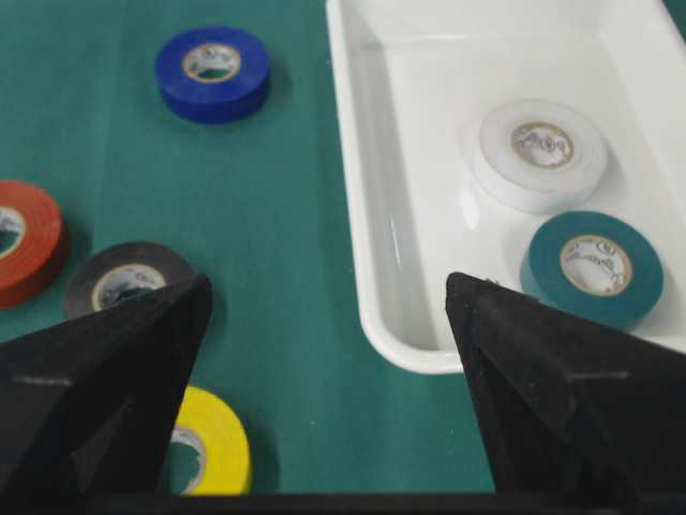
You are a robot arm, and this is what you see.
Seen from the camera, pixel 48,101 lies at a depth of 0.452 meters.
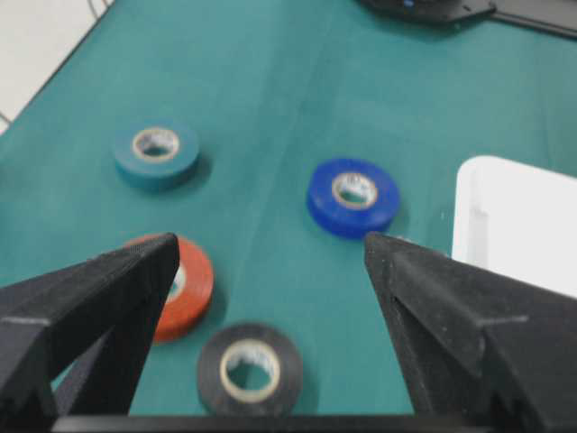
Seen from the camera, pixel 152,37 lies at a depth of 0.584 meters.
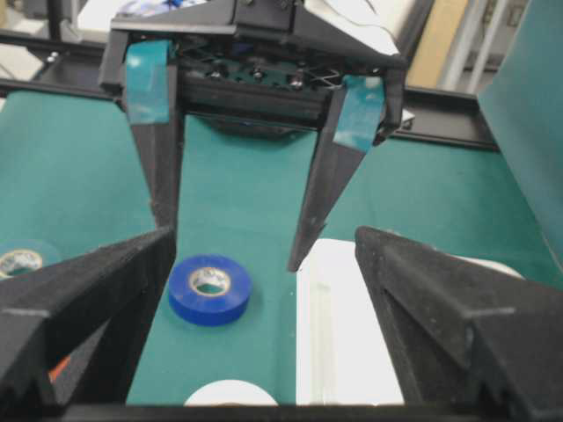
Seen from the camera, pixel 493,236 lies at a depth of 0.658 meters.
